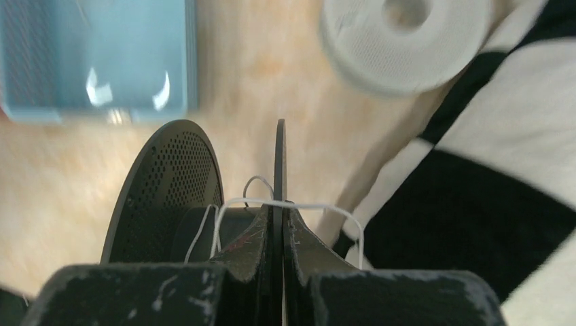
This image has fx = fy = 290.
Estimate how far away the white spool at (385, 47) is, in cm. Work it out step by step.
Physical size ~ 19.2 cm
Endpoints: (324, 47), (479, 47)
Size in pixels = 479 - 324 = 155 px
Distance = focal length * physical size / size in pixels = 290 * 19.2 / 155 = 35.9 cm
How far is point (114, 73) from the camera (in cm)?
40.7
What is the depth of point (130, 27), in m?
0.401
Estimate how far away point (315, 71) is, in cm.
41.6
